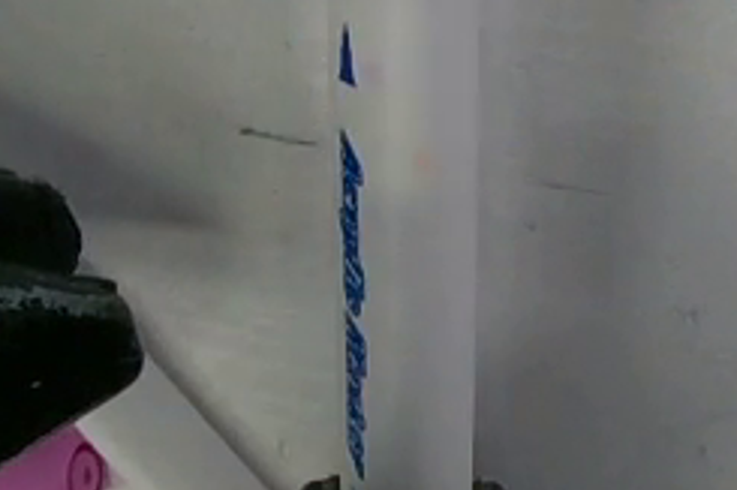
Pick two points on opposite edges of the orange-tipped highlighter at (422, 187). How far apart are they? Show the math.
Physical size ≈ 1.1 cm
Opposite edges: (339, 187), (474, 188)
Size in pixels = √((474 − 339)² + (188 − 187)²) = 135 px
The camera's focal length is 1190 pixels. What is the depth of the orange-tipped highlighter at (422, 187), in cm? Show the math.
Distance = focal length × physical size ÷ size in pixels = 1190 × 1.1 ÷ 135 = 9.7 cm
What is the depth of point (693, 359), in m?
0.137
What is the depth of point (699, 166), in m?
0.127
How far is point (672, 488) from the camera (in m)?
0.145
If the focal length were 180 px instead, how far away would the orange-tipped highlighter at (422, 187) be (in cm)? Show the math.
Distance = focal length × physical size ÷ size in pixels = 180 × 1.1 ÷ 135 = 1.5 cm
